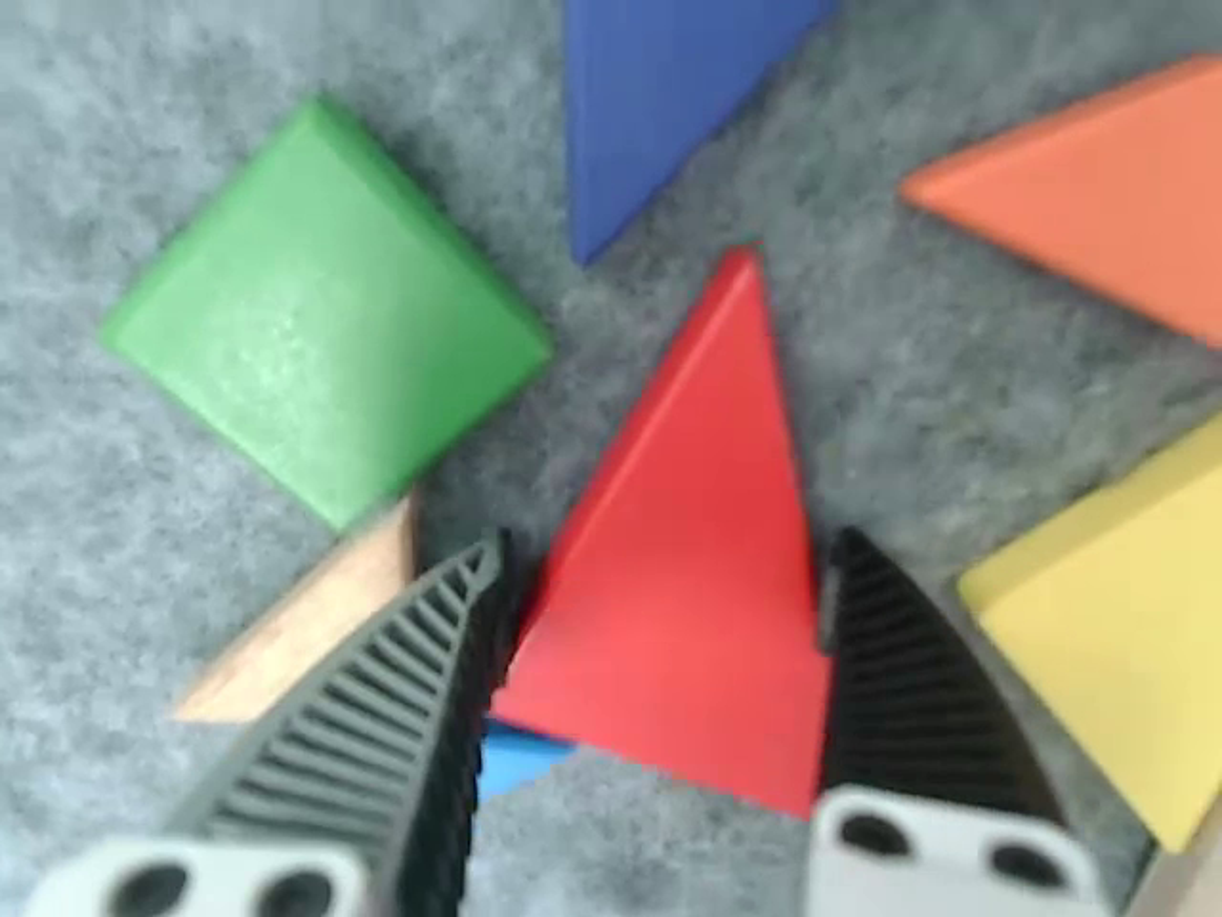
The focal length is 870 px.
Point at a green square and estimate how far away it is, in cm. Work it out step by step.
Location: (325, 337)
Edges: (205, 209), (444, 448)
Size in the image = √((444 − 205)² + (448 − 209)²) = 338 px
Actual size ≈ 3.4 cm
Depth = focal length × actual size / size in the image = 870 × 3.4 / 338 = 8.8 cm
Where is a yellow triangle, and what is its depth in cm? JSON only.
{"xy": [1127, 610], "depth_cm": 11.7}
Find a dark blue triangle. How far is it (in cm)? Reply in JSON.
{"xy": [661, 98], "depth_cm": 8.2}
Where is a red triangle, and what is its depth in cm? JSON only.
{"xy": [680, 572], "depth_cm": 10.9}
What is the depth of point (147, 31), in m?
0.091
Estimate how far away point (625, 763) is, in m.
0.137
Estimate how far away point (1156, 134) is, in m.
0.087
